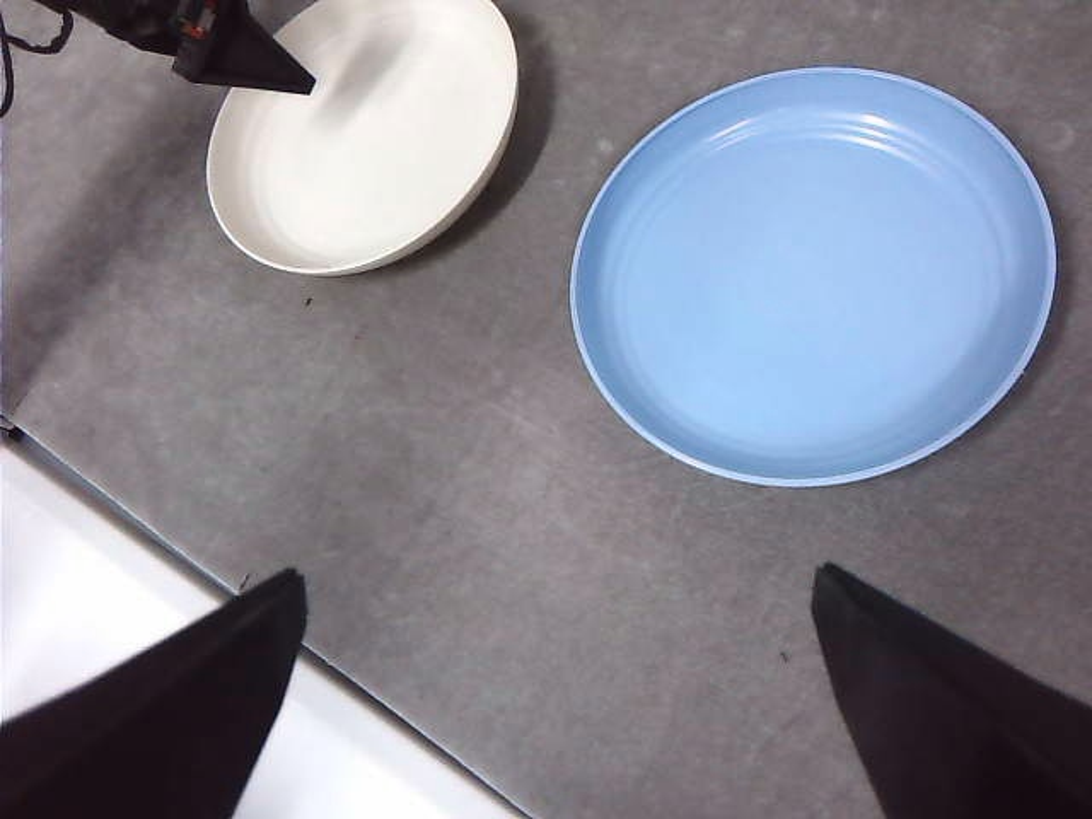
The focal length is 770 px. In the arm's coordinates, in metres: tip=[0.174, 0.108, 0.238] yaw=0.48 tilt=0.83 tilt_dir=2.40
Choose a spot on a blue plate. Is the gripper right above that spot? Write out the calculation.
Blue plate: at (818, 275)
Going straight down, the gripper lands at: (743, 678)
Offset right in the image ≈ 0.049 m
Offset up in the image ≈ 0.174 m
Image right, in the arm's axes = (cos(yaw), sin(yaw)) = (cos(0.48), sin(0.48)) = (0.887, 0.462)
Image up, in the arm's axes = (-sin(yaw), cos(yaw)) = (-0.462, 0.887)
Move = offset right * image right + offset up * image up = 0.049 * (0.887, 0.462) + 0.174 * (-0.462, 0.887) = (-0.037, 0.177) m
Target = tip + move = (0.174, 0.108) + (-0.037, 0.177) = (0.137, 0.285) m
Distance to move = sqrt((-0.037)^2 + 0.177^2) = 0.181 m
Lined up (within 0.02 m)? 0.181 >= 0.02, so no
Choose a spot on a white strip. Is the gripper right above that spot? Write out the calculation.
White strip: at (77, 589)
Going straight down, the gripper lands at: (743, 678)
Offset right in the image ≈ -0.353 m
Offset up in the image ≈ 0.049 m
Image right, in the arm's axes = (cos(yaw), sin(yaw)) = (cos(0.48), sin(0.48)) = (0.887, 0.462)
Image up, in the arm's axes = (-sin(yaw), cos(yaw)) = (-0.462, 0.887)
Move = offset right * image right + offset up * image up = -0.353 * (0.887, 0.462) + 0.049 * (-0.462, 0.887) = (-0.336, -0.120) m
Target = tip + move = (0.174, 0.108) + (-0.336, -0.120) = (-0.162, -0.012) m
Distance to move = sqrt((-0.336)^2 + (-0.120)^2) = 0.357 m
Lined up (within 0.02 m)? 0.357 >= 0.02, so no
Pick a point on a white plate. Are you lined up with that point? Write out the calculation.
White plate: at (367, 137)
Going straight down, the gripper lands at: (743, 678)
Offset right in the image ≈ -0.192 m
Offset up in the image ≈ 0.306 m
Image right, in the arm's axes = (cos(yaw), sin(yaw)) = (cos(0.48), sin(0.48)) = (0.887, 0.462)
Image up, in the arm's axes = (-sin(yaw), cos(yaw)) = (-0.462, 0.887)
Move = offset right * image right + offset up * image up = -0.192 * (0.887, 0.462) + 0.306 * (-0.462, 0.887) = (-0.312, 0.183) m
Target = tip + move = (0.174, 0.108) + (-0.312, 0.183) = (-0.138, 0.291) m
Distance to move = sqrt((-0.312)^2 + 0.183^2) = 0.362 m
Lined up (within 0.02 m)? 0.362 >= 0.02, so no
